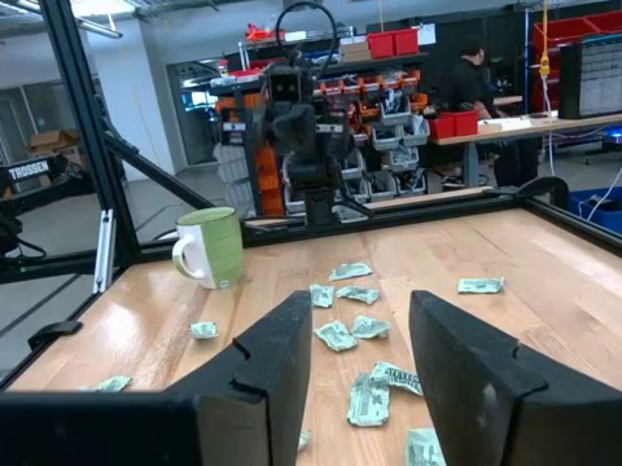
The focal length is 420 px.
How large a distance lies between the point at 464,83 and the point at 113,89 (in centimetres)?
419.4

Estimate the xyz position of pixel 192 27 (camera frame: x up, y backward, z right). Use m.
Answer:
(2.397, -4.920, -1.383)

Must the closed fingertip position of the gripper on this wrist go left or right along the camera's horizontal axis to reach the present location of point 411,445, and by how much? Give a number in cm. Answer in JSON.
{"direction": "right", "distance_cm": 5.6}

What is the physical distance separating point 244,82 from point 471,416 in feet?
8.346

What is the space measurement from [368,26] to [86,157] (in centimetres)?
446.6

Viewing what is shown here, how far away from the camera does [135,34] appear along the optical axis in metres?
4.866

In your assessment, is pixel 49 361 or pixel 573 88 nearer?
pixel 49 361

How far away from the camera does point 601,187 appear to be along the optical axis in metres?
2.981

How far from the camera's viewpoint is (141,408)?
0.115ft

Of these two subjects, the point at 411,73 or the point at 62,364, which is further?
the point at 411,73

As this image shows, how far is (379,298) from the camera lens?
1.673 ft

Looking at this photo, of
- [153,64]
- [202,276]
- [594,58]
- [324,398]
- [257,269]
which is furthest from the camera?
[153,64]

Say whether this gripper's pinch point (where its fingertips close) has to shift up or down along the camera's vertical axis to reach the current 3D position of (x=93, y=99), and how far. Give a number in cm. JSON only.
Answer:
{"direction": "up", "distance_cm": 23.9}

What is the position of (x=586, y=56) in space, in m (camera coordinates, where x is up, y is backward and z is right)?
(0.913, -2.129, 1.422)

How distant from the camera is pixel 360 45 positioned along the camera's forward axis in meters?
2.262

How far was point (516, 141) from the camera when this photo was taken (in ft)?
8.549

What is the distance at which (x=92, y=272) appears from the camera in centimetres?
76.7

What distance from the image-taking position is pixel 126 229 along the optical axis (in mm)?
746

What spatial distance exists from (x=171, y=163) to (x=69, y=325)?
4918 millimetres

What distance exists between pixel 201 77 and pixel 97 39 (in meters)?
1.209

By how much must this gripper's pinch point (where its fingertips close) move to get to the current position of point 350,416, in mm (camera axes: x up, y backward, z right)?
(-125, -219, 19)

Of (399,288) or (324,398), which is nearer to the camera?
(324,398)

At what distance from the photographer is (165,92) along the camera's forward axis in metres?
5.059

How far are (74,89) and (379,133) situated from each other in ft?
5.899

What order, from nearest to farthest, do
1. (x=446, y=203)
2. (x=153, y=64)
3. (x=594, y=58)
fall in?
(x=446, y=203) → (x=594, y=58) → (x=153, y=64)

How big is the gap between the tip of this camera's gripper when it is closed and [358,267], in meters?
0.503

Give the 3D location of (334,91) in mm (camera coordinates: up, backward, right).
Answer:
(748, -2218, 127)
